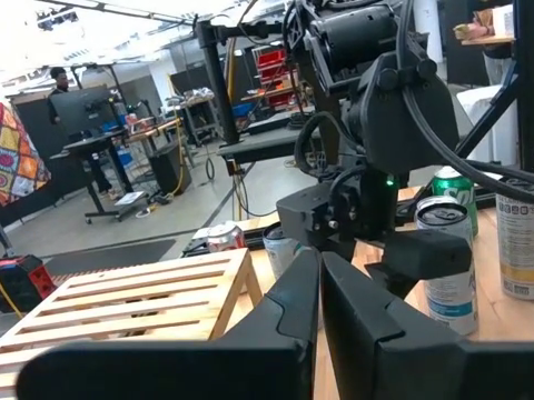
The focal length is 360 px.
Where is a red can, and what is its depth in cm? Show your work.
Pixel: (227, 239)
Edges: (207, 239), (242, 233)
Apparent span = sqrt((242 - 207)^2 + (239 - 233)^2) = 36 px
Physical span: about 6.0 cm
Distance from the camera = focal length * physical span / apparent span = 360 * 6.0 / 36 = 60.0 cm
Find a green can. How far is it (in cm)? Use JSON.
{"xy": [452, 183], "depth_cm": 58.0}
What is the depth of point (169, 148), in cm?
452.2
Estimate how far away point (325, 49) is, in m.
0.303
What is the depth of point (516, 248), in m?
0.440
